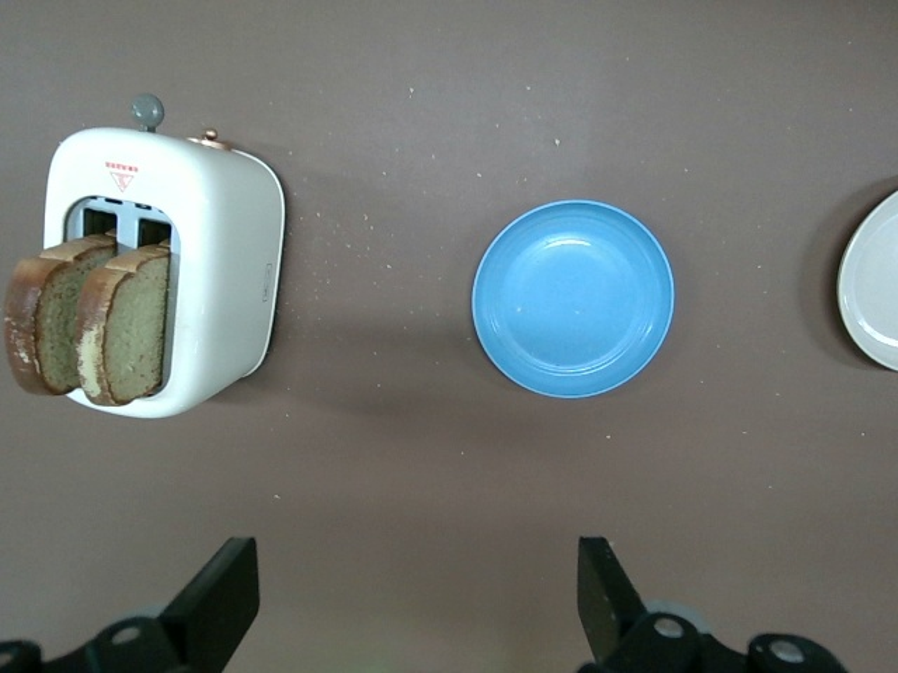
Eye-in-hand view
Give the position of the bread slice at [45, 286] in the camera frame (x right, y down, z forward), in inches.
(-10.3, -1.4, 13.6)
